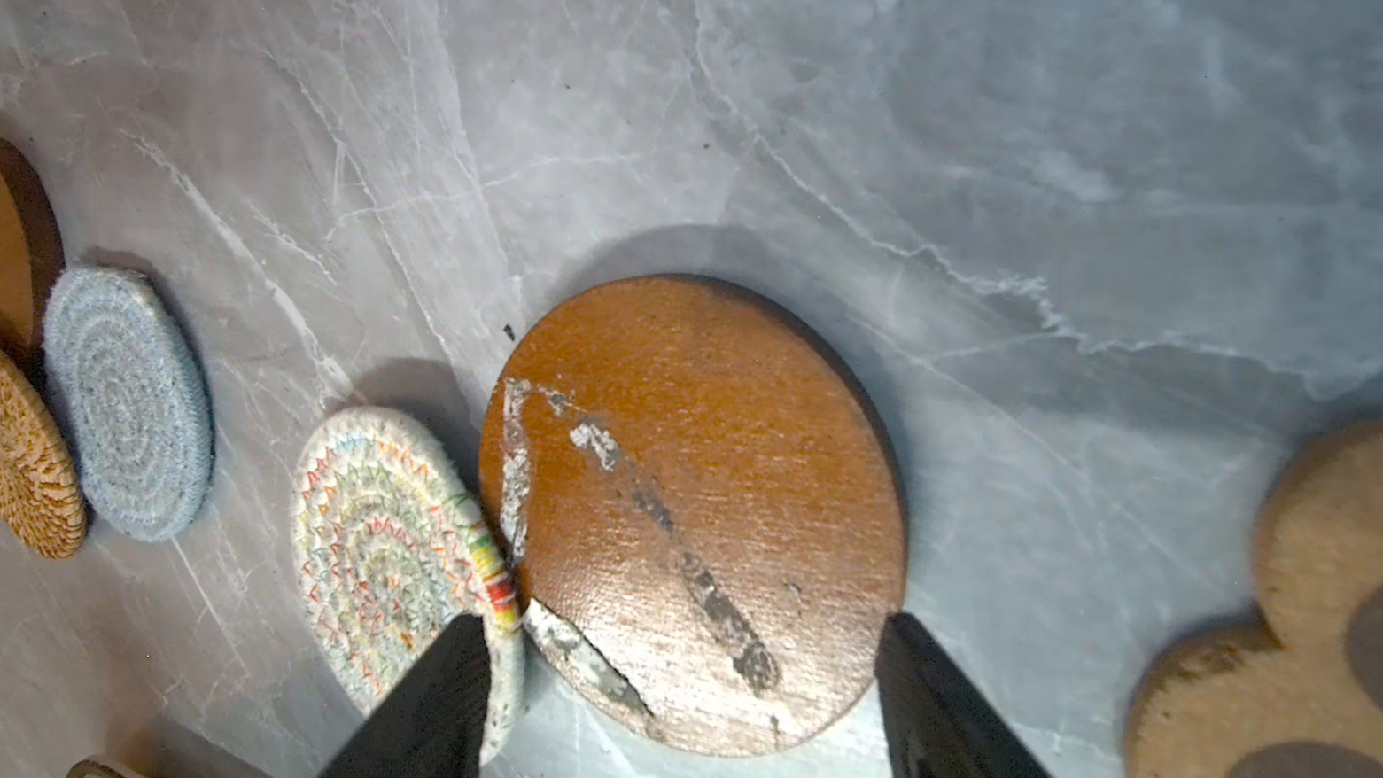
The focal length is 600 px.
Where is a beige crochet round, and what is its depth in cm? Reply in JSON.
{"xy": [6, 434], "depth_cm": 26.5}
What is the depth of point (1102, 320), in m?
0.112
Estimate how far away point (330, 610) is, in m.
0.202
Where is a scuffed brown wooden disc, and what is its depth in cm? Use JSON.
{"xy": [691, 496], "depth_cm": 13.9}
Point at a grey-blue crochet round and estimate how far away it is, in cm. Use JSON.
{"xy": [124, 382], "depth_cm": 23.4}
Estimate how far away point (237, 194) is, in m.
0.206
